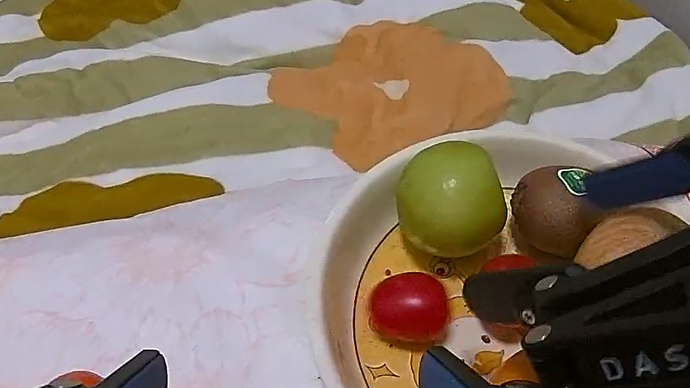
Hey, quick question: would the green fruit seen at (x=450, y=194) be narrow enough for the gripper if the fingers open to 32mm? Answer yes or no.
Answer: No.
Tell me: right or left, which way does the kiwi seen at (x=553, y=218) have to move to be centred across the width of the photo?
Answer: Left.
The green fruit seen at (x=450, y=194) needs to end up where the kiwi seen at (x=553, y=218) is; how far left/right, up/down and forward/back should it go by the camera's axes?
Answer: Right by 51mm, down by 10mm, forward by 2mm.
